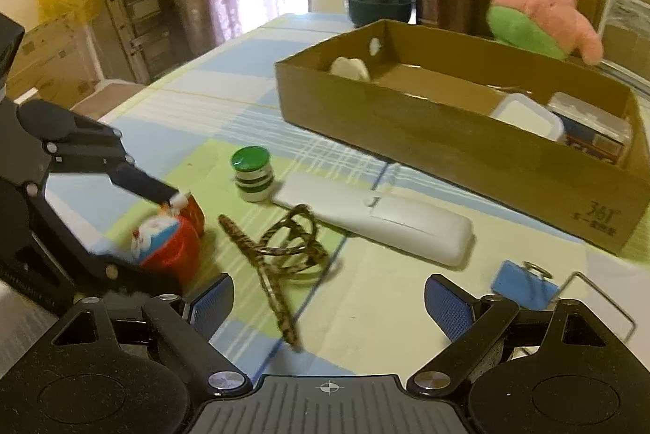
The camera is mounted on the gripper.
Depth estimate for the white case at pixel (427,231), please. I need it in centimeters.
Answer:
21.0 cm
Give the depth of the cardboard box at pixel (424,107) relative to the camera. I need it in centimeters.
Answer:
24.0 cm
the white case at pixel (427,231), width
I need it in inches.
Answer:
1.3 in
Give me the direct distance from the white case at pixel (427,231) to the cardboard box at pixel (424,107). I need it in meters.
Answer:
0.090 m
